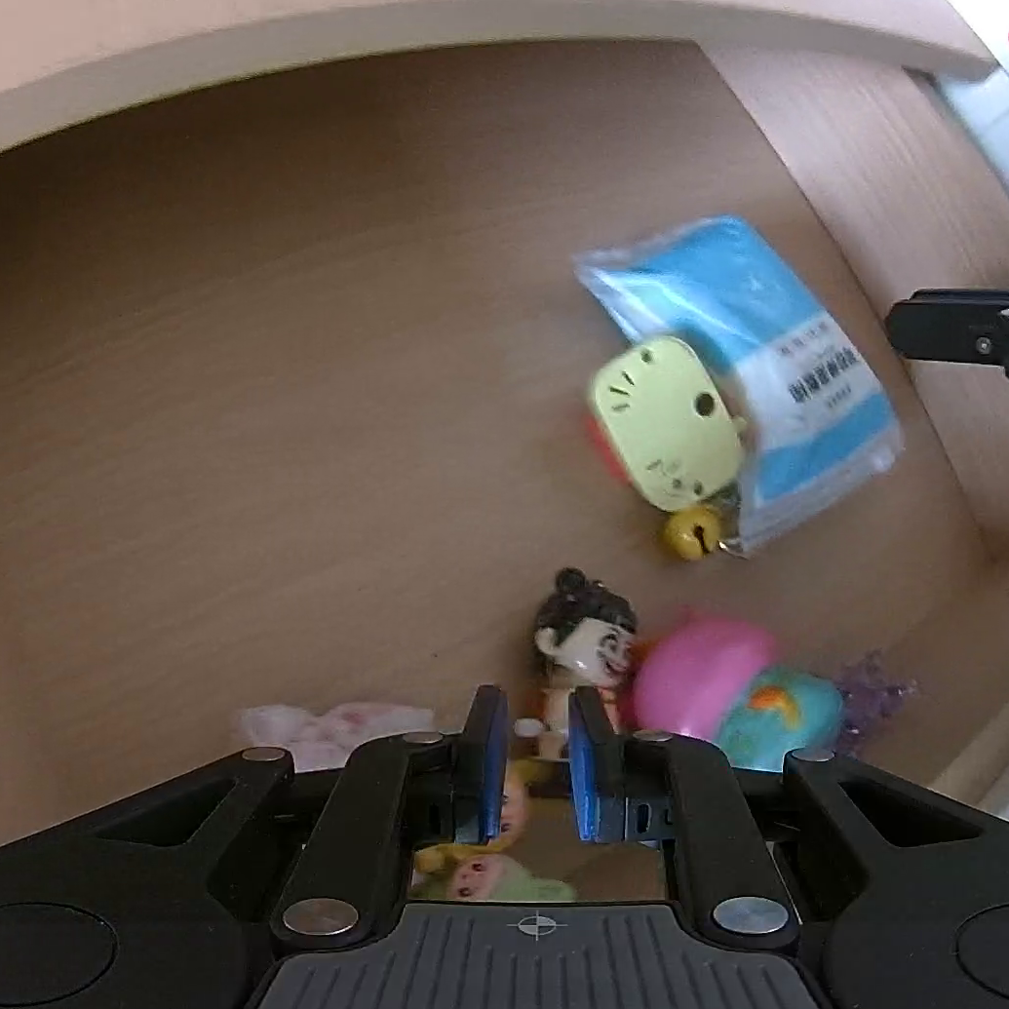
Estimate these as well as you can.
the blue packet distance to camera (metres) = 0.239
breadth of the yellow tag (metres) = 0.041
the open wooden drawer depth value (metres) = 0.202
